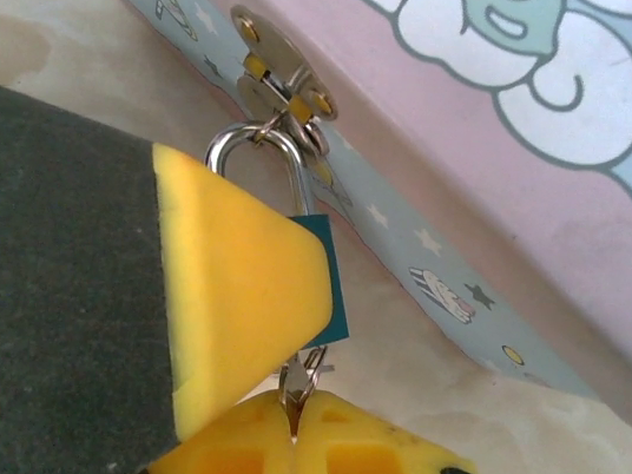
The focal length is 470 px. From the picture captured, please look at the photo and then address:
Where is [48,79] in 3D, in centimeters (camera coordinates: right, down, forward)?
(-7.8, -4.6, 13.2)

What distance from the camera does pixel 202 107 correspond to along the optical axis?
0.441 ft

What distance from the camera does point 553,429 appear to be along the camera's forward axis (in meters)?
0.129

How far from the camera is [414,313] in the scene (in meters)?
0.130

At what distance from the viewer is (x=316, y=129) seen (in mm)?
82

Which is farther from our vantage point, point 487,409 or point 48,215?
point 487,409

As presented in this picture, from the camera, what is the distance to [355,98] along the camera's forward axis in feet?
0.201

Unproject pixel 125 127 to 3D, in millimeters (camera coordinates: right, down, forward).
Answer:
(-55, -32, 132)

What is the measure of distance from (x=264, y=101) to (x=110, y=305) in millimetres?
59

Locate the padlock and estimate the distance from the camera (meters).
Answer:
(323,234), 0.087 meters

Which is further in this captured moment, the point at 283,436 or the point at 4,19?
the point at 4,19

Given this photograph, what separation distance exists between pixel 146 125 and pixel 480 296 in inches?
4.04

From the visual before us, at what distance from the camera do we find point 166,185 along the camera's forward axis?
0.177ft

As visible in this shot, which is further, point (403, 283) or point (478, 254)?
point (403, 283)

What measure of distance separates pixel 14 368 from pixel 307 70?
5.2cm

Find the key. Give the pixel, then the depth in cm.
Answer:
(303, 376), 9.0 cm

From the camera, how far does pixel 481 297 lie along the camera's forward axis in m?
0.078

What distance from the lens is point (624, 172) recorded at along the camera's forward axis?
58mm

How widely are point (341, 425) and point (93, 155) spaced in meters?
0.056

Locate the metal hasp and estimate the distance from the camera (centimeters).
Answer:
[283, 78], 7.6 centimeters
